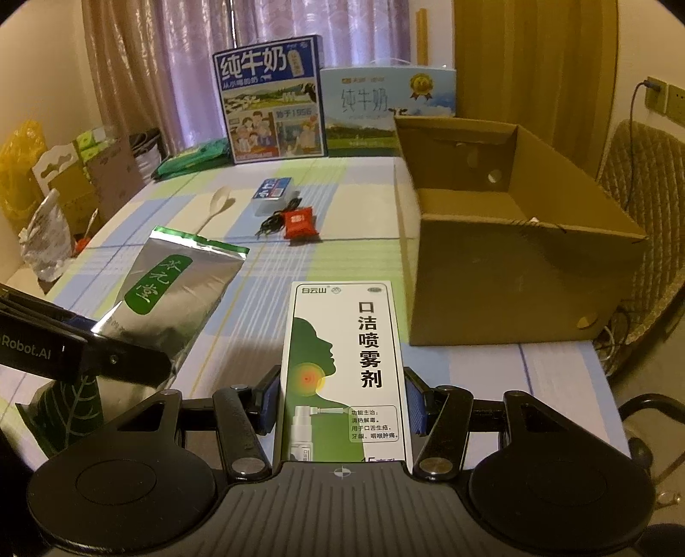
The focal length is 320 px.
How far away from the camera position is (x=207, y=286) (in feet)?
0.609

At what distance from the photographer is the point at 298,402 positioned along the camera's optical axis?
0.118 meters

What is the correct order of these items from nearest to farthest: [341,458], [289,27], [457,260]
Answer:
[341,458]
[457,260]
[289,27]

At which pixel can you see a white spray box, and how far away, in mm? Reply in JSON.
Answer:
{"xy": [345, 369], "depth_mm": 129}

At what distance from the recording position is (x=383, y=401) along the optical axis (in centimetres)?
11.8

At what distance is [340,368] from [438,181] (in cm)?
46.0

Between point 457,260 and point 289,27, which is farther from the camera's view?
point 289,27

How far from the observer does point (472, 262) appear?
21.4 cm

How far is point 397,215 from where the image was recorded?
1.484ft

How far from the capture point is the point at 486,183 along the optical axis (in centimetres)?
48.7

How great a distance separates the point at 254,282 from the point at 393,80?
0.479 metres

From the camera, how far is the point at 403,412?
0.376ft

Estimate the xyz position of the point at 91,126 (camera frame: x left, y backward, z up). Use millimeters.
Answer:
(1575, -1345, 1075)

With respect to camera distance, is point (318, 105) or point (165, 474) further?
point (318, 105)

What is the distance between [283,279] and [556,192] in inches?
14.39

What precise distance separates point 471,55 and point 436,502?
839mm

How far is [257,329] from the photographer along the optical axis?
314 mm

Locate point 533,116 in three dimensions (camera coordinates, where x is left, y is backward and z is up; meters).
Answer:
(-0.502, -0.629, 0.469)
